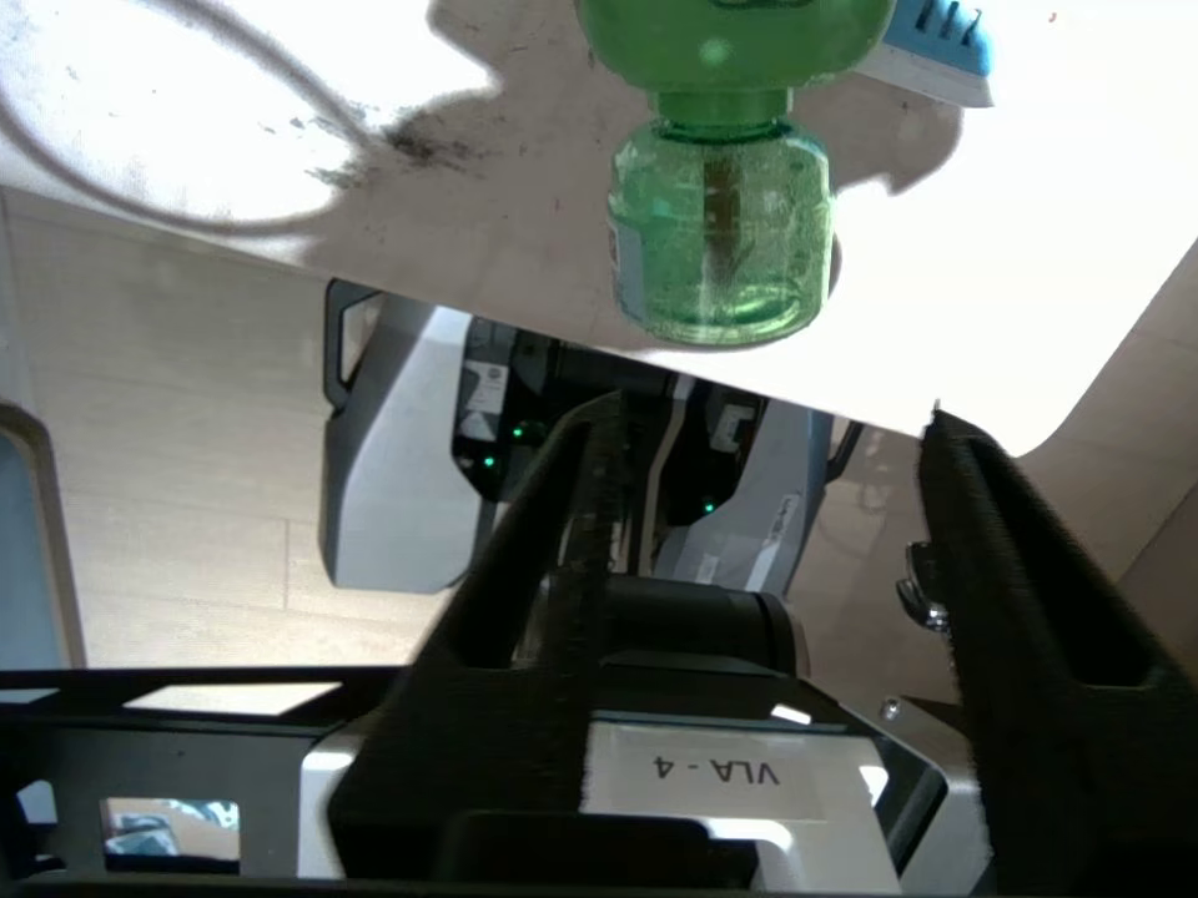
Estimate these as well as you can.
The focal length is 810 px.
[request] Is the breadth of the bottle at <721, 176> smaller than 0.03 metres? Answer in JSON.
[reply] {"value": false}
